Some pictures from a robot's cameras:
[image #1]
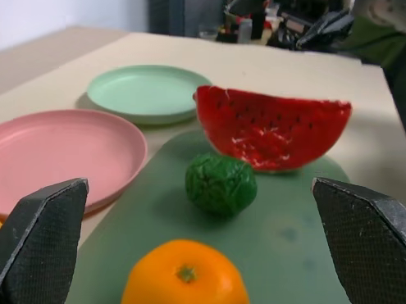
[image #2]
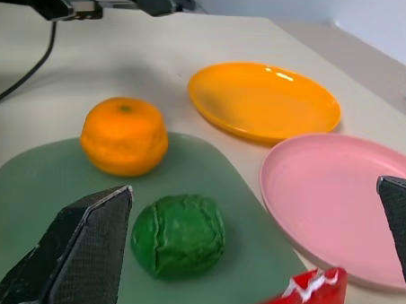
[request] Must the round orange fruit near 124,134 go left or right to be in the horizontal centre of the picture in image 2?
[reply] right
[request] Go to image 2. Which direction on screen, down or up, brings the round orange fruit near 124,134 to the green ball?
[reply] down
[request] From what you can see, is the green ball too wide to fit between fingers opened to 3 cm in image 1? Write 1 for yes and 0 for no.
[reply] 1
